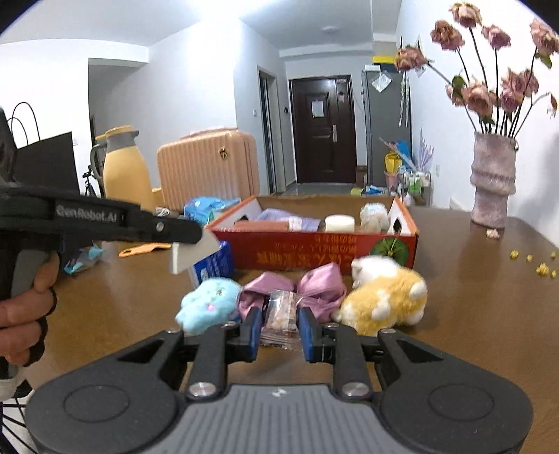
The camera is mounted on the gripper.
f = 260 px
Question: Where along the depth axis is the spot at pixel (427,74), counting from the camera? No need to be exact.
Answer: 5 feet

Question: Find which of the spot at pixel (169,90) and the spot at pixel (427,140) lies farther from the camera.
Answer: The spot at pixel (169,90)

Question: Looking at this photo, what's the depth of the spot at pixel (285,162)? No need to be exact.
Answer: 14 feet

